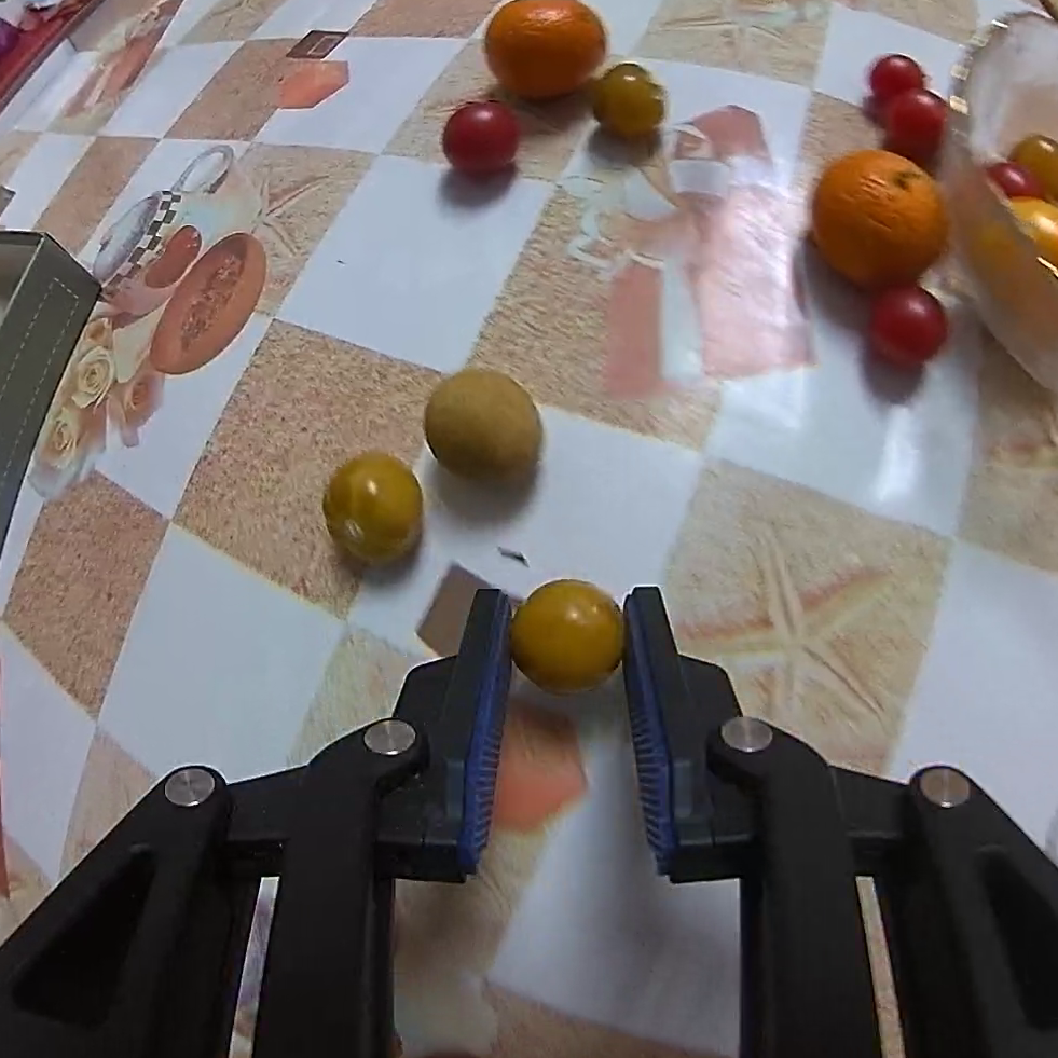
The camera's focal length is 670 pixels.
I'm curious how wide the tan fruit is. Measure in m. 0.027
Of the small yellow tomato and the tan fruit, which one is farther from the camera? tan fruit
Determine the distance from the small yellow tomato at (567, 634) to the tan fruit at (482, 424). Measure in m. 0.049
